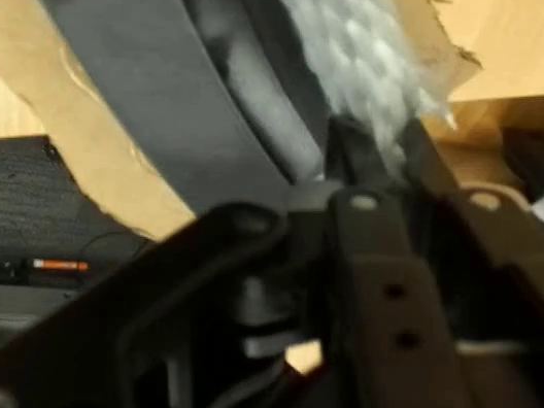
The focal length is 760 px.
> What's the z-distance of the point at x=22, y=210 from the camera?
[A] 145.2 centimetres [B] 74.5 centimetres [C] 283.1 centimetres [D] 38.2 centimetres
[A] 145.2 centimetres
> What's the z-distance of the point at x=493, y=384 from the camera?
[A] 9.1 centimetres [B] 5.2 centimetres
[A] 9.1 centimetres
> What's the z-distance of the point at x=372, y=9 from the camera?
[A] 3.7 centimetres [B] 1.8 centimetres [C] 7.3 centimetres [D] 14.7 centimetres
[D] 14.7 centimetres
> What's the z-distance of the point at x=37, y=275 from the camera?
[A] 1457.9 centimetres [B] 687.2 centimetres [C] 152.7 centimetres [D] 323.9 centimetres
[C] 152.7 centimetres
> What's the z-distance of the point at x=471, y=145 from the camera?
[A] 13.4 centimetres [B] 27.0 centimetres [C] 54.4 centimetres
[C] 54.4 centimetres
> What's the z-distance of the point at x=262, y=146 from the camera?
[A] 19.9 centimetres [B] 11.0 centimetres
[A] 19.9 centimetres
